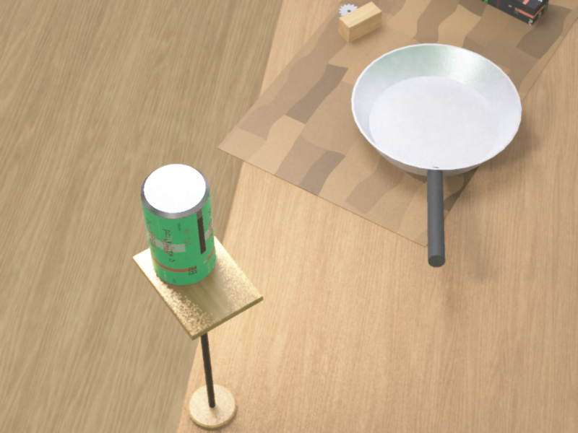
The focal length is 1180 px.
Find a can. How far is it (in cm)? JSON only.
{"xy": [179, 224], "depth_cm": 110.9}
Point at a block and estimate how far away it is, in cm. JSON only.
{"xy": [360, 22], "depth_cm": 178.5}
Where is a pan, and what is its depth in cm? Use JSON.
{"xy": [436, 117], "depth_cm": 170.7}
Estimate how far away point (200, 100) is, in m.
2.972
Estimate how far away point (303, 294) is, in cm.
153.3
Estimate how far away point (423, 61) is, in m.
1.748
